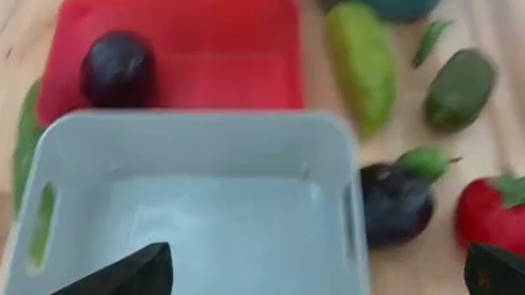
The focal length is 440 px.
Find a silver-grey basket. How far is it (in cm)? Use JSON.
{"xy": [202, 231], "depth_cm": 32.6}
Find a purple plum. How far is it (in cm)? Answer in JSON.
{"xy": [117, 67], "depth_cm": 32.4}
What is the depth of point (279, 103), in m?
0.379
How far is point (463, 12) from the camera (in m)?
0.428
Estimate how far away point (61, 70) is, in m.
0.324
